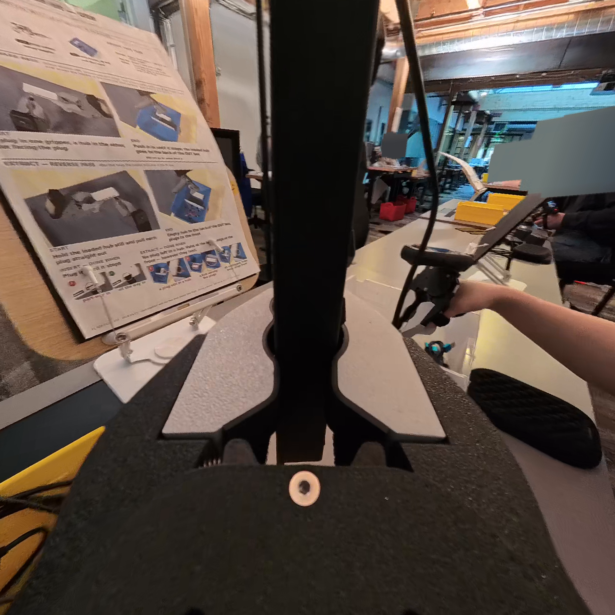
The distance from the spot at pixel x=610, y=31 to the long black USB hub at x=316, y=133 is 645 cm.
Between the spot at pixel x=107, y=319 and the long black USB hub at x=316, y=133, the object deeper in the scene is the spot at pixel x=107, y=319.
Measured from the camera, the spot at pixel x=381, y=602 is 4 cm away.
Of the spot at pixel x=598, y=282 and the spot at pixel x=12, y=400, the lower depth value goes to the spot at pixel x=12, y=400.
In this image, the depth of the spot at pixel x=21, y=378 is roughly 132 cm.
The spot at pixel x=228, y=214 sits 46 cm from the camera.
